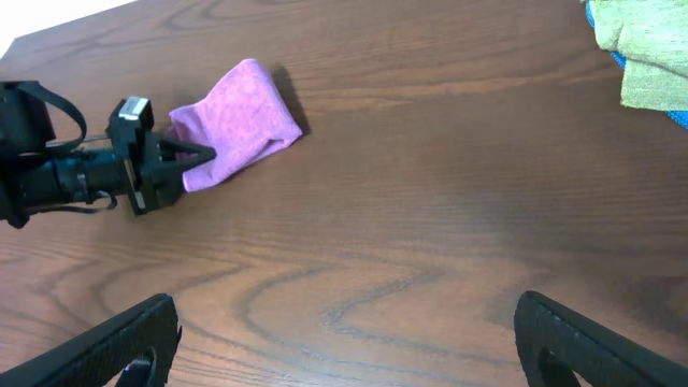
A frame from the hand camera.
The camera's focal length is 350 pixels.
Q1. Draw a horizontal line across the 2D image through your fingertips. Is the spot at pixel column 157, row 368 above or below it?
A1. below

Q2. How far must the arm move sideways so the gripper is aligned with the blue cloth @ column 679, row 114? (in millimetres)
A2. right: 272

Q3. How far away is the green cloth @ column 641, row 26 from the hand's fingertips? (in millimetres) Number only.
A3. 353

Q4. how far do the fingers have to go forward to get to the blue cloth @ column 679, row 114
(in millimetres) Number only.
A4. 210

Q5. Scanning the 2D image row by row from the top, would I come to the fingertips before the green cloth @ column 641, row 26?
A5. no

